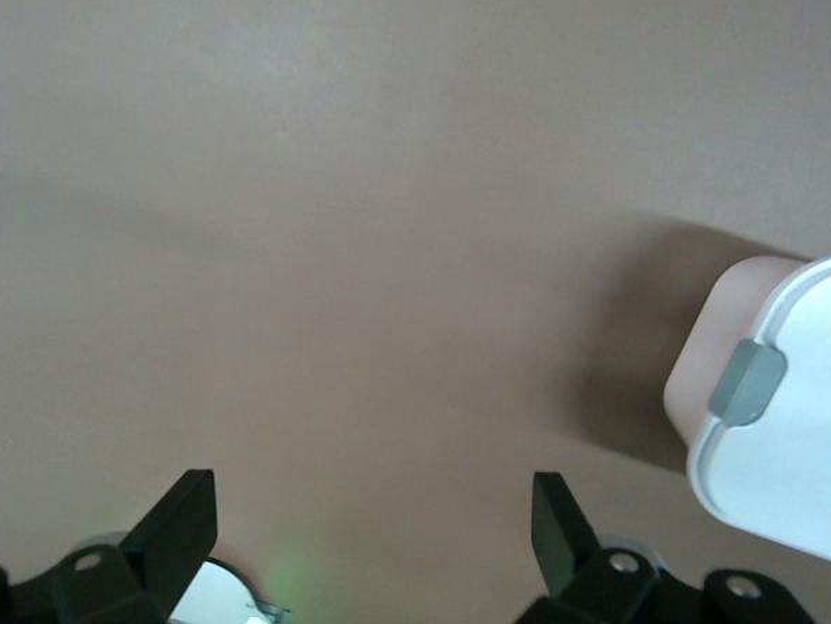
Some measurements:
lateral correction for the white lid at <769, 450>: right
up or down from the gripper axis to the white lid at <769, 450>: down
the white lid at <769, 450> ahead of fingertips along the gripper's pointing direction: 24.9 centimeters
